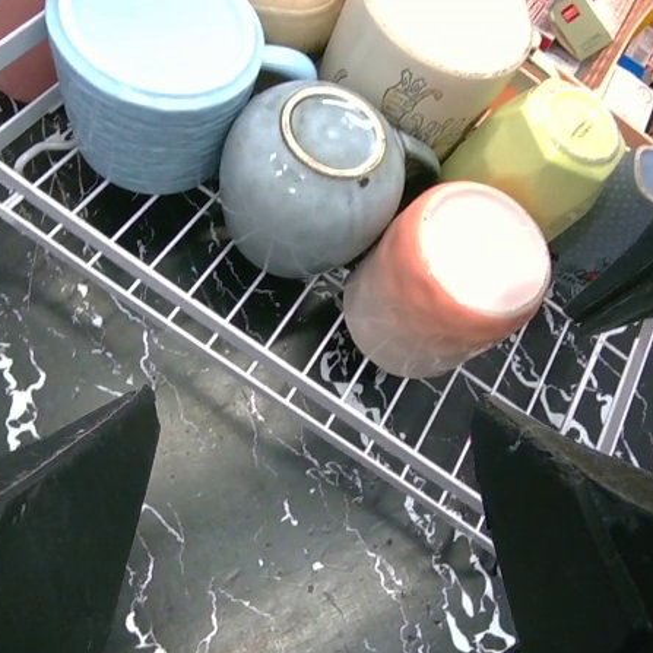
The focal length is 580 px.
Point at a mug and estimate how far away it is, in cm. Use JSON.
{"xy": [453, 279], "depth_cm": 26.4}
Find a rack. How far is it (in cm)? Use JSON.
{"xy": [158, 253], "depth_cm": 37.1}
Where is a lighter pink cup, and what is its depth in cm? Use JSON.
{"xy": [28, 78], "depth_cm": 34.9}
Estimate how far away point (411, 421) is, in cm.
38.3
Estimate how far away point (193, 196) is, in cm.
39.1
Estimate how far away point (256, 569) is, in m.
0.325
